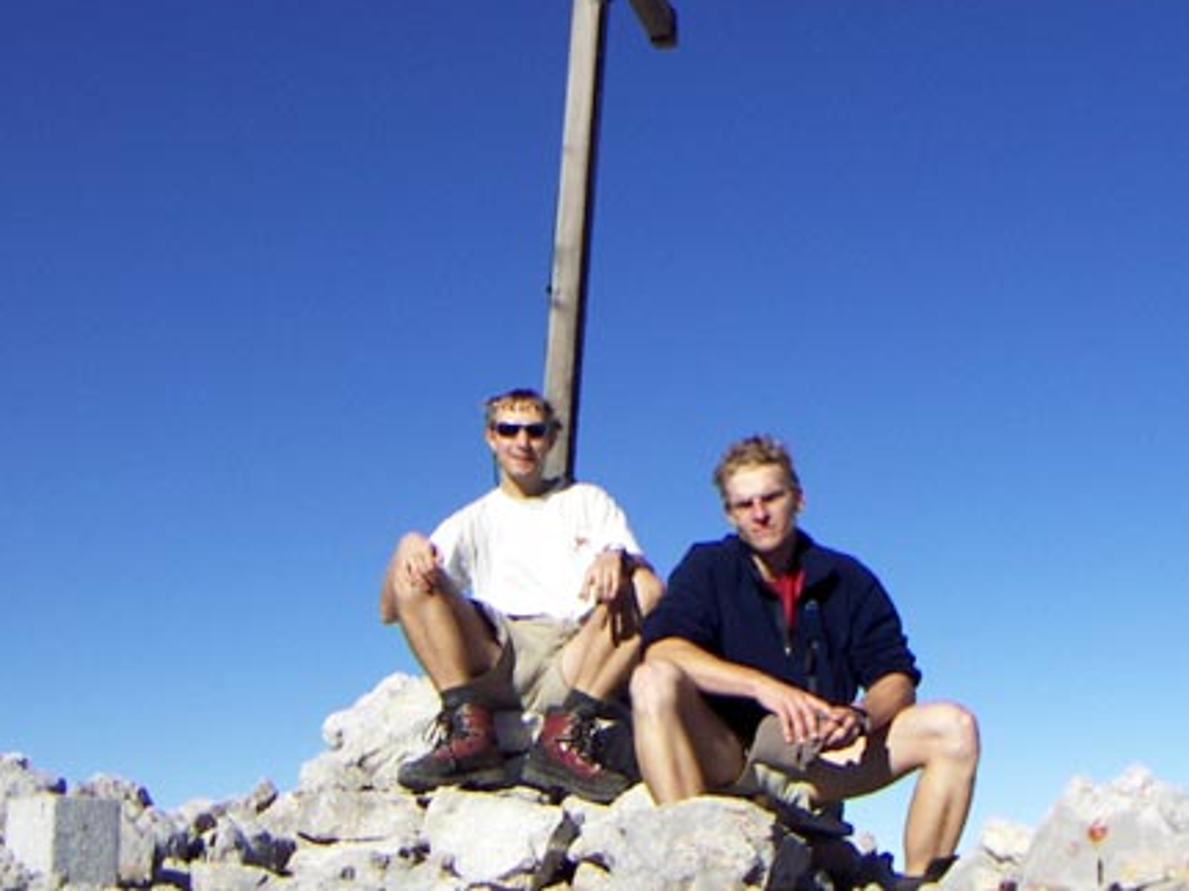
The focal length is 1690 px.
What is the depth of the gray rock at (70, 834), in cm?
494.9
